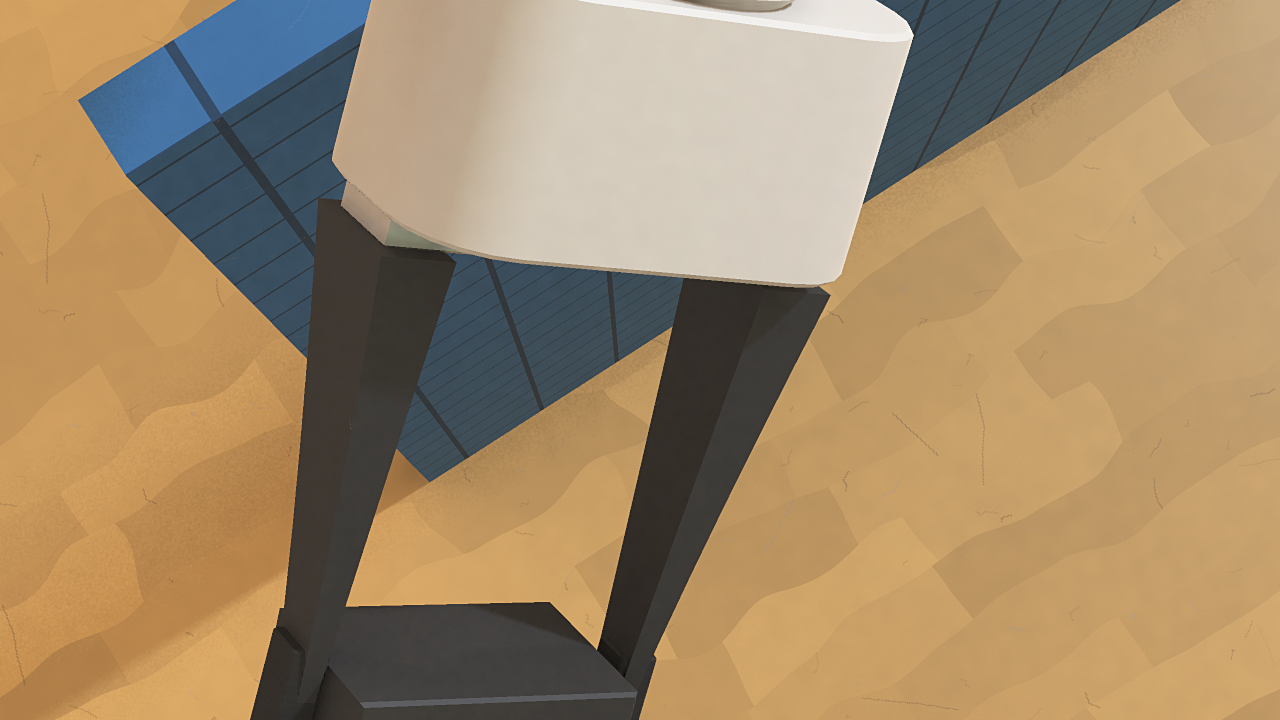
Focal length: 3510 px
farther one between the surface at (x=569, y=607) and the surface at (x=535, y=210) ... the surface at (x=569, y=607)
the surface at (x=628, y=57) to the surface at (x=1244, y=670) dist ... 125.0 cm
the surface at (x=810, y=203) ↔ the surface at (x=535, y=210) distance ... 5.8 cm
